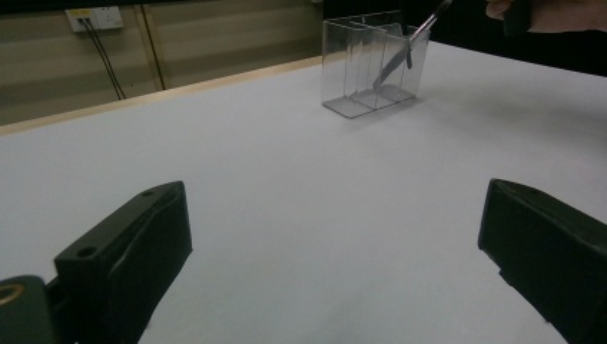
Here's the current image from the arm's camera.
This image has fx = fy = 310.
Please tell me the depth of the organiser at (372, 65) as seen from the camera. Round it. Its depth is about 0.35 m.
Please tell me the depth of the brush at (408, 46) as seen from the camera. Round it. Its depth is about 0.36 m.
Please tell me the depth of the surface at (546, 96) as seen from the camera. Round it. Its depth is about 0.43 m.
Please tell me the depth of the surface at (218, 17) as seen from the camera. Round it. Its depth is about 1.45 m.
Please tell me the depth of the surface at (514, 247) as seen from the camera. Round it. Its depth is about 0.08 m.
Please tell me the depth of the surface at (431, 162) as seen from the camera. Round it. Its depth is about 0.30 m.
